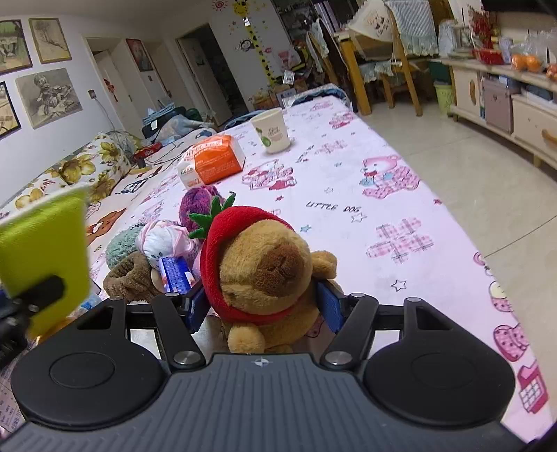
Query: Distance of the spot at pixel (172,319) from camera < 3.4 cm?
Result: nope
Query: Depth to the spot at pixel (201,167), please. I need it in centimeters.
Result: 42 cm
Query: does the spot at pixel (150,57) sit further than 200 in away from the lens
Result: nope
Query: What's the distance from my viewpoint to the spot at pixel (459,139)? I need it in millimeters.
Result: 1189 mm
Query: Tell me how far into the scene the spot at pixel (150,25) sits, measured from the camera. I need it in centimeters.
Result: 250 cm
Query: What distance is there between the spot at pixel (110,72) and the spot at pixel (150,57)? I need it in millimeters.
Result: 703 mm
